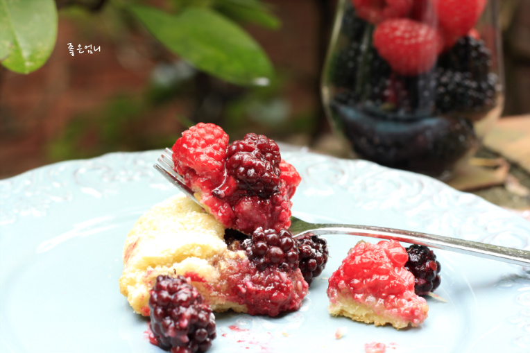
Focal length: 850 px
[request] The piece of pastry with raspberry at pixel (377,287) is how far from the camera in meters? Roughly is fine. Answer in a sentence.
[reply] The piece of pastry with raspberry at pixel (377,287) has a depth from the camera of 0.31 metres.
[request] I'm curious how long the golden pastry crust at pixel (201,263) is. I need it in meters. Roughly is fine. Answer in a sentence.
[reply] The longest side of the golden pastry crust at pixel (201,263) is approximately 0.07 metres.
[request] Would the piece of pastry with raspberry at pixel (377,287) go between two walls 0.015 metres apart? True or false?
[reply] false
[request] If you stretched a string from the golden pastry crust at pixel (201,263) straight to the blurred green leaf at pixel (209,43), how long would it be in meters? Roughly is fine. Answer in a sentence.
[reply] The golden pastry crust at pixel (201,263) and the blurred green leaf at pixel (209,43) are 0.20 metres apart.
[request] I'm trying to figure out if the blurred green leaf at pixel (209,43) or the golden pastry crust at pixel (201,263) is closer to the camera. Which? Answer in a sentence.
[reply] Between the blurred green leaf at pixel (209,43) and the golden pastry crust at pixel (201,263), the lens is nearest to the golden pastry crust.
